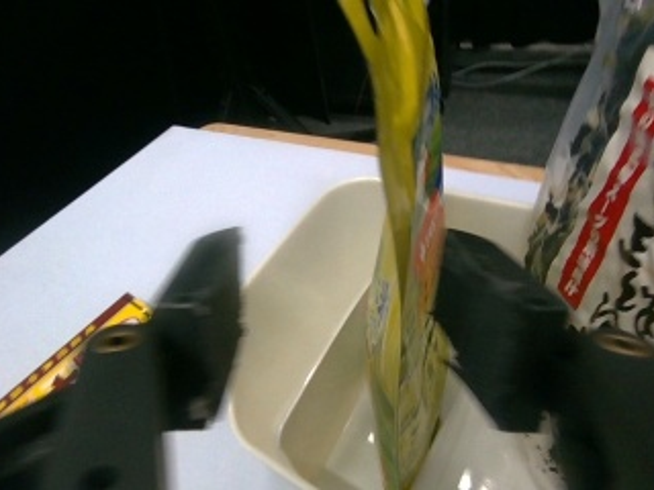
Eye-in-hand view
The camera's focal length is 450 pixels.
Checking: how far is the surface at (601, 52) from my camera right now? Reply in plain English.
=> The distance from the camera to the surface at (601, 52) is 0.156 m.
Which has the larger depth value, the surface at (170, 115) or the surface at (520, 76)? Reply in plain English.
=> Of the surface at (170, 115) and the surface at (520, 76), the more distant from the viewpoint is the surface at (520, 76).
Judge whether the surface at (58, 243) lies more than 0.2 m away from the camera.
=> Yep
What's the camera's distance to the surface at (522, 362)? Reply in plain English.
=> The z-distance from the camera to the surface at (522, 362) is 0.075 m.
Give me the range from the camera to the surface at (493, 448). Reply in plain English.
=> As far as I can tell, the surface at (493, 448) is 0.216 m from the camera.
